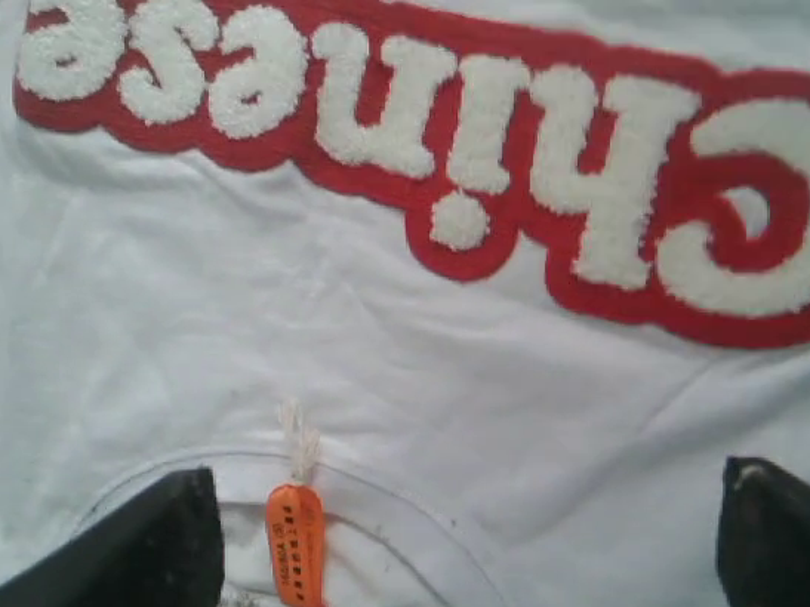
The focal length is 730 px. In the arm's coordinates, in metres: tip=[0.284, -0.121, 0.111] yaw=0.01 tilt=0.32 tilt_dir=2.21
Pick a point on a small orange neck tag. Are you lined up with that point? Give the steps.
Small orange neck tag: at (295, 510)
Where the gripper would land: (537, 380)
Error right in the picture: about -0.079 m
Error up in the picture: about -0.045 m
Picture right, in the arm's axes = (cos(yaw), sin(yaw)) = (cos(0.01), sin(0.01)) = (1.000, 0.010)
Picture up, in the arm's axes = (-sin(yaw), cos(yaw)) = (-0.010, 1.000)
Move = error right * picture right + error up * picture up = -0.079 * (1.000, 0.010) + (-0.045) * (-0.010, 1.000) = (-0.079, -0.046) m
New position = tip + move = (0.284, -0.121) + (-0.079, -0.046) = (0.205, -0.167) m
Length of the move = sqrt((-0.079)^2 + (-0.046)^2) = 0.091 m
Lined up (within 0.02 m)? 0.091 >= 0.02, so no
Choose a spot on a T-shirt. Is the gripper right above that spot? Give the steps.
T-shirt: at (559, 255)
Where the gripper would land: (537, 380)
Error right in the picture: about 0.006 m
Error up in the picture: about 0.042 m
Picture right, in the arm's axes = (cos(yaw), sin(yaw)) = (cos(0.01), sin(0.01)) = (1.000, 0.010)
Picture up, in the arm's axes = (-sin(yaw), cos(yaw)) = (-0.010, 1.000)
Move = error right * picture right + error up * picture up = 0.006 * (1.000, 0.010) + 0.042 * (-0.010, 1.000) = (0.006, 0.042) m
New position = tip + move = (0.284, -0.121) + (0.006, 0.042) = (0.290, -0.079) m
Length of the move = sqrt(0.006^2 + 0.042^2) = 0.042 m
Lined up (within 0.02 m)? 0.042 >= 0.02, so no
